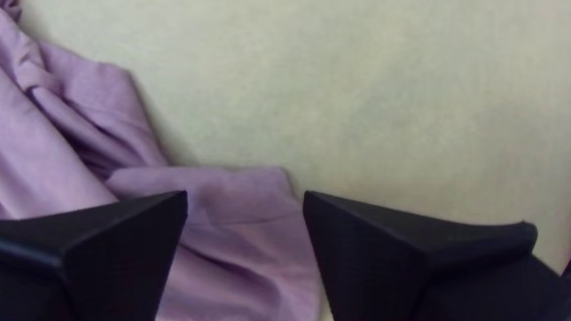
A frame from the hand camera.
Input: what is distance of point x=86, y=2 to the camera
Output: 13.0 cm.
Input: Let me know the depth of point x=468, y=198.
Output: 14.9 cm.
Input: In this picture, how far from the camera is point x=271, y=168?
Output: 13.5 cm.
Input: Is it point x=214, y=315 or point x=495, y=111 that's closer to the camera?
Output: Point x=214, y=315.
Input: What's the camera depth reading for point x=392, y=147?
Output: 14.4 cm.
